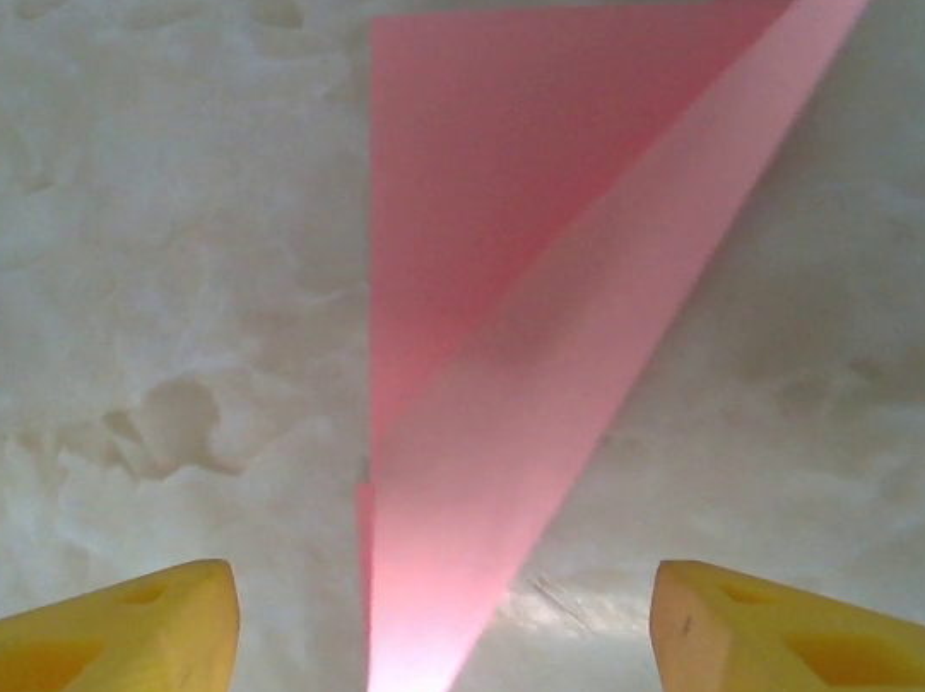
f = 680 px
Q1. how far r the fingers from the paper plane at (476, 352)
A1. 5.9 centimetres.

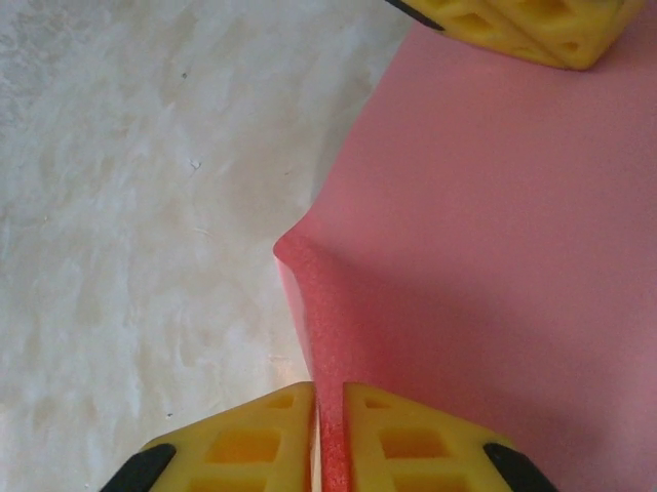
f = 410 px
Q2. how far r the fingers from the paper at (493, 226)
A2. 5.7 centimetres.

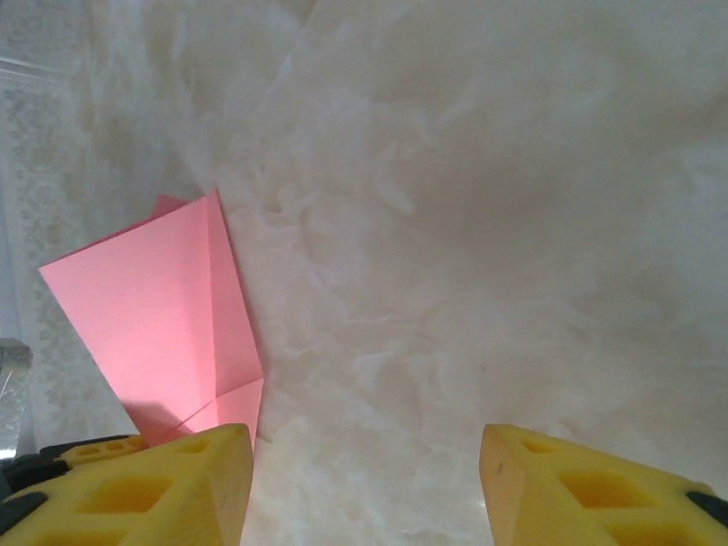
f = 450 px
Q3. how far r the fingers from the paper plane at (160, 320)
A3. 16.7 centimetres.

